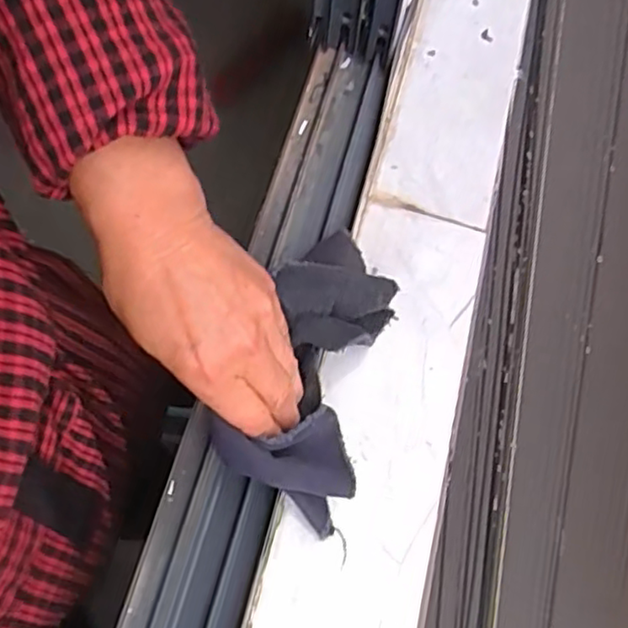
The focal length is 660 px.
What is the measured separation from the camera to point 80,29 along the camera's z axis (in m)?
0.289

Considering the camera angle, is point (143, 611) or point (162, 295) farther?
point (143, 611)

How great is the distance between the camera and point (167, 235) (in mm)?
329

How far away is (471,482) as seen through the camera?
6.252 ft

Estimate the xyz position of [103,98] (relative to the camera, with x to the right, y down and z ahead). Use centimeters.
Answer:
(-9.3, -9.6, 29.3)

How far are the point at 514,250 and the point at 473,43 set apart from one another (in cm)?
145.5

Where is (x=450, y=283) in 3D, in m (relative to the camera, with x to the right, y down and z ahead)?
(0.101, -0.023, 0.491)

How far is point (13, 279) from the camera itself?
1.066 feet

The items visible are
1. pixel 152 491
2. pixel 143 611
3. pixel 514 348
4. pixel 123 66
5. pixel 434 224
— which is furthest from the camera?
pixel 514 348

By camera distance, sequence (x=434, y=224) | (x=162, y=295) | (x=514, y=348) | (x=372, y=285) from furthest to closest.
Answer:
(x=514, y=348) > (x=434, y=224) > (x=372, y=285) > (x=162, y=295)

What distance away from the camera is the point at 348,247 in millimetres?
449

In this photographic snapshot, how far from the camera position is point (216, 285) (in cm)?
33.6

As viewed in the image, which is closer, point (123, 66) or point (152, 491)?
point (123, 66)

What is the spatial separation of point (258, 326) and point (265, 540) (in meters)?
0.145

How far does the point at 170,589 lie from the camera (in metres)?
0.388

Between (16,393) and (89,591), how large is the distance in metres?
1.012

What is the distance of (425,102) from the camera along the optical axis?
1.817ft

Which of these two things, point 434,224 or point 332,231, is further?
point 434,224

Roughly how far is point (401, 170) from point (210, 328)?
0.257 meters

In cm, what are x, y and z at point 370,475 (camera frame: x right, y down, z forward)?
(3.7, 10.4, 42.9)

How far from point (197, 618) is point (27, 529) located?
11.1 centimetres

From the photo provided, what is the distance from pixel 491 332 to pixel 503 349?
0.085 metres

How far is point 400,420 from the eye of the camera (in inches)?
17.55
